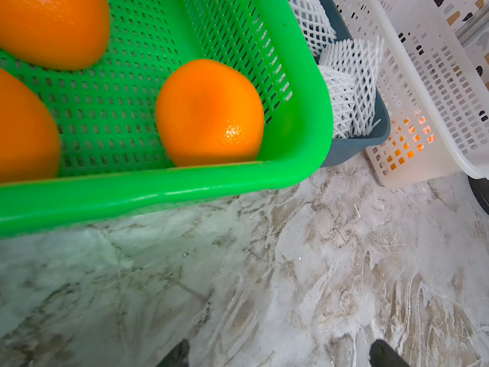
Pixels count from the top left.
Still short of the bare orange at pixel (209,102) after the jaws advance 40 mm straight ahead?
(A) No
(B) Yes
B
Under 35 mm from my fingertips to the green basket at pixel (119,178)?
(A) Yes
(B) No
B
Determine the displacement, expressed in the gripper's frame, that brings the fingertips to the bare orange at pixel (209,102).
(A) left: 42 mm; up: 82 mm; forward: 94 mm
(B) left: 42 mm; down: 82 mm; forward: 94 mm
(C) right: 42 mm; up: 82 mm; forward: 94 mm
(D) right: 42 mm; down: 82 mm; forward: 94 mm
A
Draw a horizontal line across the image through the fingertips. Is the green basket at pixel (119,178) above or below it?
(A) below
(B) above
B
